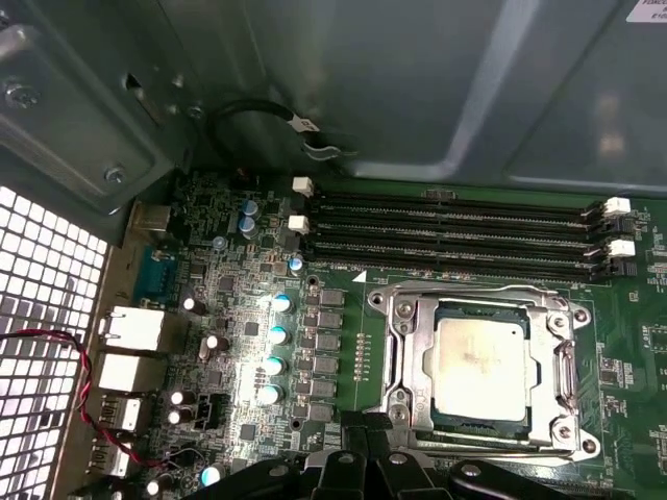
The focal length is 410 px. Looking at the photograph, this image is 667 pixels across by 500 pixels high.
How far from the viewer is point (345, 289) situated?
0.201 meters

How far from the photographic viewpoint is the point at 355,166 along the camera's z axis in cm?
21.3

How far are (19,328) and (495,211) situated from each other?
202 mm

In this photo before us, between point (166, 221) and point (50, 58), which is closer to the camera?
point (50, 58)

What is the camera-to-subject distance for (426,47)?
0.442 feet

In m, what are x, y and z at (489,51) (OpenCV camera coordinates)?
(0.051, -0.066, 0.133)

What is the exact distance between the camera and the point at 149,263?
0.200 m

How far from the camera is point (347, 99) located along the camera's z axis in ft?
0.541

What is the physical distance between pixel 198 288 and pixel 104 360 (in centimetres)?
5.3

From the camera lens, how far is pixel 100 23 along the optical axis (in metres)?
0.116

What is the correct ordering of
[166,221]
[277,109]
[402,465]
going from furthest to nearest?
1. [166,221]
2. [277,109]
3. [402,465]

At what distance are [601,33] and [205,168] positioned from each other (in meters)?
0.181

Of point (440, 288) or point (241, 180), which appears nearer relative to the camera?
point (440, 288)

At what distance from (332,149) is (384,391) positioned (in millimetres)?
114

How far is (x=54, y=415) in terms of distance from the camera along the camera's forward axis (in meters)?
0.151

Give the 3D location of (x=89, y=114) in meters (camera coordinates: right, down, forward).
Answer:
(-0.075, -0.044, 0.126)

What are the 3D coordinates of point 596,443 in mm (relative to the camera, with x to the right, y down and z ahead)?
(112, 80, 174)

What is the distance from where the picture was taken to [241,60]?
14.8cm

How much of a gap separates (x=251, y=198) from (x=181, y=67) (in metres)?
0.079

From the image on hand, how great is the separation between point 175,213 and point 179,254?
24 millimetres

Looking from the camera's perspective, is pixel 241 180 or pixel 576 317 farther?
pixel 241 180

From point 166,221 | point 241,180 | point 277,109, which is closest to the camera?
point 277,109

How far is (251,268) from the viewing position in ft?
0.678
